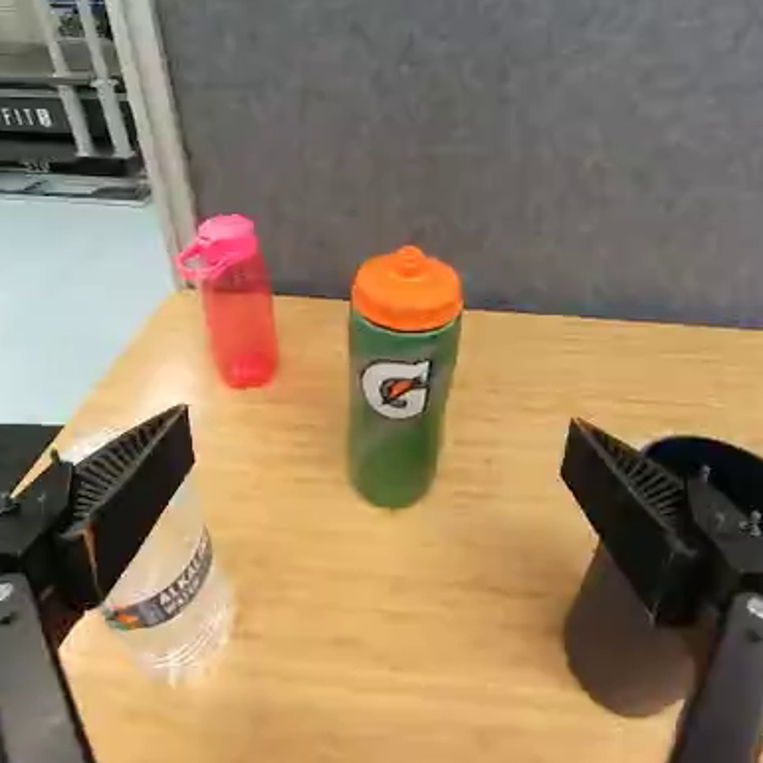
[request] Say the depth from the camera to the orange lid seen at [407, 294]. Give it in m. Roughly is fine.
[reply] About 0.28 m
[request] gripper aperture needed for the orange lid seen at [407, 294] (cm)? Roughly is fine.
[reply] About 7 cm
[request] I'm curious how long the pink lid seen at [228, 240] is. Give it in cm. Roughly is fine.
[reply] About 7 cm
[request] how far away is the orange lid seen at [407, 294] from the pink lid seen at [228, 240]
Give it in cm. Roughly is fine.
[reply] About 20 cm
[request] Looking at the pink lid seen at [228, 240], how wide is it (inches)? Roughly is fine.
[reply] About 2 in
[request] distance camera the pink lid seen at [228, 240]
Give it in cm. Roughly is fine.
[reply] About 40 cm
